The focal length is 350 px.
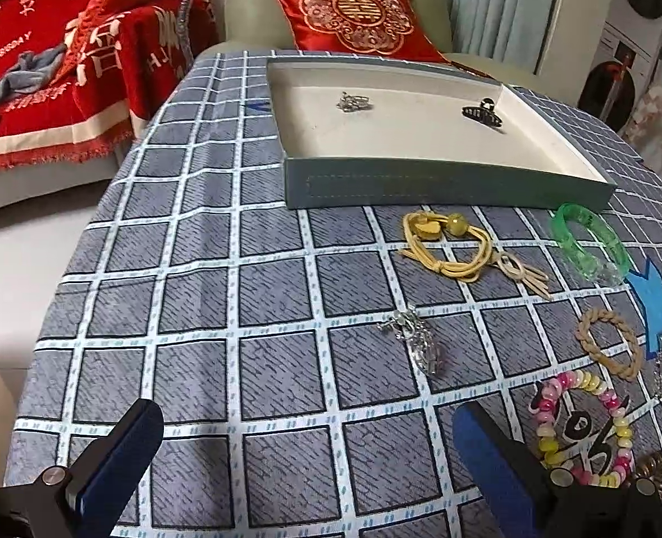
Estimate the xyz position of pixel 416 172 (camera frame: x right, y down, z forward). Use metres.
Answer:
(0.050, -0.056, 0.192)

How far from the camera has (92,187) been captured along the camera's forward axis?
1.047 metres

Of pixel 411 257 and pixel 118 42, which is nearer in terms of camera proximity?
pixel 411 257

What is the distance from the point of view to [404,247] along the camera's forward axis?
18.8 cm

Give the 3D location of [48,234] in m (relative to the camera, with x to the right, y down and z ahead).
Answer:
(-0.963, -0.148, 0.899)

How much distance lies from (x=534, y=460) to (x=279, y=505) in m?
0.087

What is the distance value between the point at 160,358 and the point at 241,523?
79 millimetres

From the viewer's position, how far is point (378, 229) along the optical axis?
195 mm

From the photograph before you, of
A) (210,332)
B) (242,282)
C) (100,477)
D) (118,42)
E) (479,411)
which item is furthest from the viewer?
(118,42)

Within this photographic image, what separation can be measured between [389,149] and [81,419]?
259 millimetres

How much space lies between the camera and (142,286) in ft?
0.520

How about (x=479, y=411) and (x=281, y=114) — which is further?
(x=281, y=114)

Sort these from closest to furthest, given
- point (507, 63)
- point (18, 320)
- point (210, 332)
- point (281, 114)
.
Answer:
point (210, 332)
point (281, 114)
point (18, 320)
point (507, 63)

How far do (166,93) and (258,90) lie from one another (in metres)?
0.542

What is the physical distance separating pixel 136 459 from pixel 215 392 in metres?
0.053

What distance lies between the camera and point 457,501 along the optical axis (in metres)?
0.105

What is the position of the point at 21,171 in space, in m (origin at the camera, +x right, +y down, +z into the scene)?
(-0.934, -0.335, 0.716)

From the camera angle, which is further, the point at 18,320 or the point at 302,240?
the point at 18,320

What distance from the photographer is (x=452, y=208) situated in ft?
0.714

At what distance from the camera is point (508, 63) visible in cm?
91.9

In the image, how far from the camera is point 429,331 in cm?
15.5

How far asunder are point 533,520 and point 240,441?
0.343 ft

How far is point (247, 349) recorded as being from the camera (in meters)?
0.143
